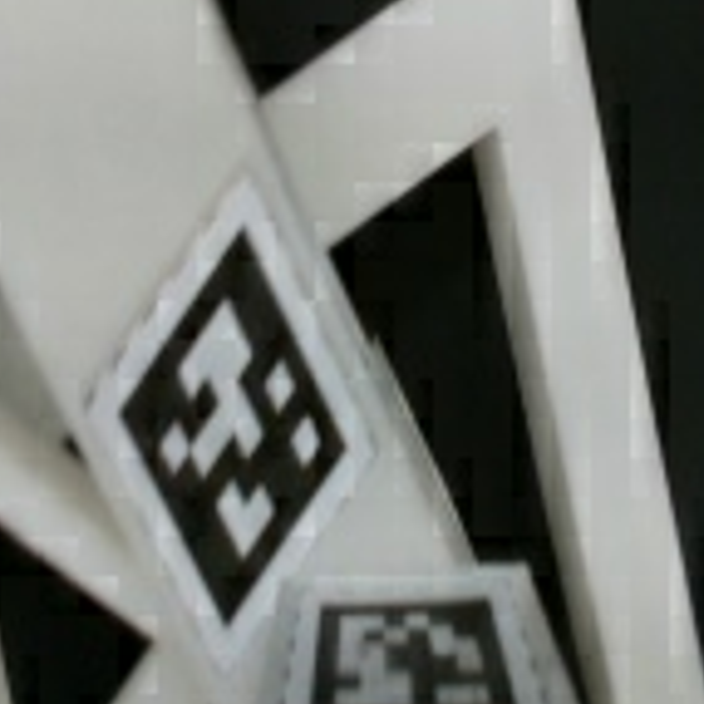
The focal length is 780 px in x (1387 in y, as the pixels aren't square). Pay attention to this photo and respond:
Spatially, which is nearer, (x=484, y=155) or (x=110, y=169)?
(x=110, y=169)

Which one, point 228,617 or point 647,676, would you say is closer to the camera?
point 228,617

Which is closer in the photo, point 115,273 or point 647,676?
point 115,273

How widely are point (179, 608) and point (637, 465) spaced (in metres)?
0.10

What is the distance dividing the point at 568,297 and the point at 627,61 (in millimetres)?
47

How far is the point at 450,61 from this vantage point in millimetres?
162

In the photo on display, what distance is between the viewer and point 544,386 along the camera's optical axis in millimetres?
171

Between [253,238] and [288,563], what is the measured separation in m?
0.03

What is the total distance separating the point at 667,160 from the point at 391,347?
0.240 ft

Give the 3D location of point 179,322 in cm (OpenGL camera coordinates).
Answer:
(-3.1, 0.3, -14.1)

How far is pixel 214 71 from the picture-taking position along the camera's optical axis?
13.8 cm

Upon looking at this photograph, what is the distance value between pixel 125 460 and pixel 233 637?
2.7 cm

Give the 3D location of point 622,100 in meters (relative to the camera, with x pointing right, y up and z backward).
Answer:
(0.066, 0.035, -0.192)

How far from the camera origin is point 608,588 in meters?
0.17

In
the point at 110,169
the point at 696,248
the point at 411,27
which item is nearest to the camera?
the point at 110,169

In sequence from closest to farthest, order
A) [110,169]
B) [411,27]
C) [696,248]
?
1. [110,169]
2. [411,27]
3. [696,248]

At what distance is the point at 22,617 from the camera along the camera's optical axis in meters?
0.19

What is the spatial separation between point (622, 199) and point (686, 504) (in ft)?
0.16

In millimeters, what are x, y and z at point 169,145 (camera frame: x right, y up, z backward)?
(-32, 21, -139)

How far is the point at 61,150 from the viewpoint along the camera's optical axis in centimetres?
13.8

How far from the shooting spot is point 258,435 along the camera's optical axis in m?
0.14

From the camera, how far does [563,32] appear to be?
0.531 ft

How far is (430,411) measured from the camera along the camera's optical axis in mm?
196
